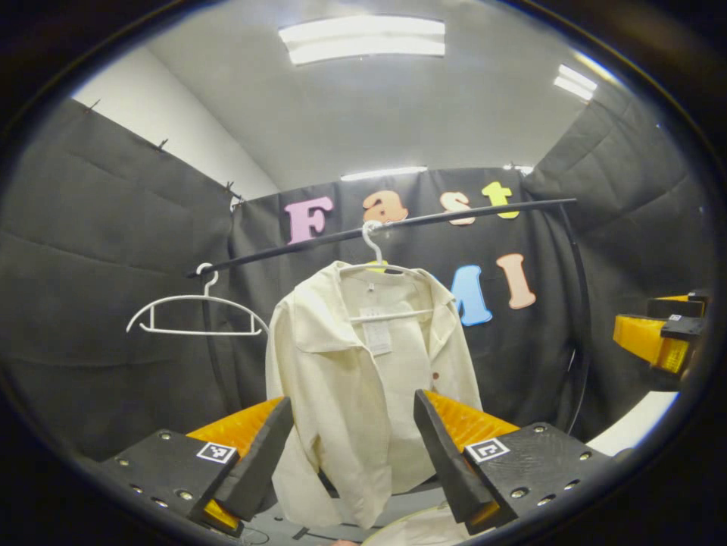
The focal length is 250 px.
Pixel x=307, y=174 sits 283.2 centimeters from the camera.
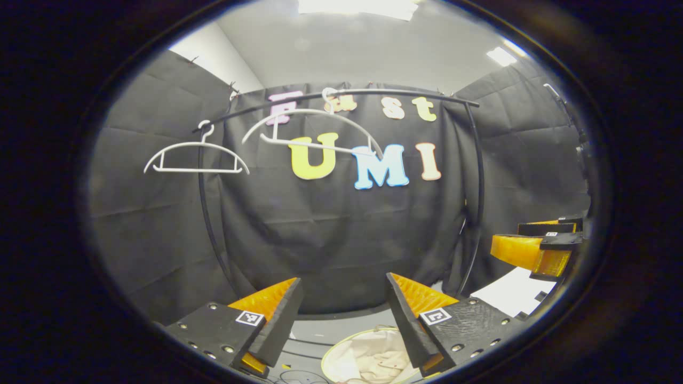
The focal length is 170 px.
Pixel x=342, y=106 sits 108.1 centimeters from the camera.
